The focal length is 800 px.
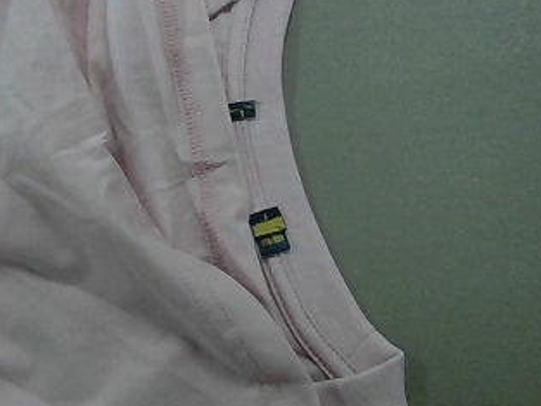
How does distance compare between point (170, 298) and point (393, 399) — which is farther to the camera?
point (170, 298)

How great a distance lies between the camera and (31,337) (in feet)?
0.98

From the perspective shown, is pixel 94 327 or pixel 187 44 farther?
pixel 187 44

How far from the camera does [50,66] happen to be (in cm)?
30.5

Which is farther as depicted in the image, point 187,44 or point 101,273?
point 187,44

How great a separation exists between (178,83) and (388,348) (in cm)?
13.1

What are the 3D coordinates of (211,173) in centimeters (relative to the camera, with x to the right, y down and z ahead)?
(-2.2, -1.1, 30.5)

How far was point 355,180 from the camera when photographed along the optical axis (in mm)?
295

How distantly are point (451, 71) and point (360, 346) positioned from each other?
10.8cm

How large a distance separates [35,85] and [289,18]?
10.3cm

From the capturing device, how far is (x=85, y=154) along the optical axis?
11.49 inches

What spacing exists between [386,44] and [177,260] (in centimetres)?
11.5

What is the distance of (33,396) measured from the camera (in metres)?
0.29

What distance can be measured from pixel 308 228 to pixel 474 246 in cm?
5.9

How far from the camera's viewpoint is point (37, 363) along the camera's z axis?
29.6 cm

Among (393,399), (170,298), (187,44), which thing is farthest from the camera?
(187,44)

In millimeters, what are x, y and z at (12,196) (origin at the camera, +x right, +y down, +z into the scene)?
(-98, -3, 302)

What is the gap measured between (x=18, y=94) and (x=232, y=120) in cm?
8.2

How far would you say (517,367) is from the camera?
0.875 ft

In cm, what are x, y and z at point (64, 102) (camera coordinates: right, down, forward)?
(-7.8, -3.8, 30.0)

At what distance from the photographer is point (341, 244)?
0.951ft

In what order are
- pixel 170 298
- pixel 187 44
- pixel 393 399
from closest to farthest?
1. pixel 393 399
2. pixel 170 298
3. pixel 187 44

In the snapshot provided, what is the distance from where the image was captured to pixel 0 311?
303mm
